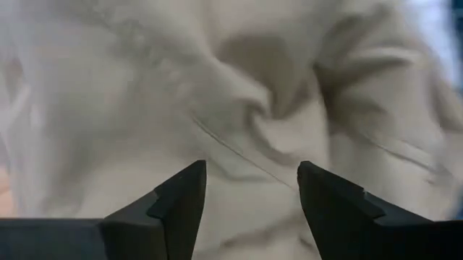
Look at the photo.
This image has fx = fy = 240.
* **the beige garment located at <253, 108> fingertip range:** 5.1 inches
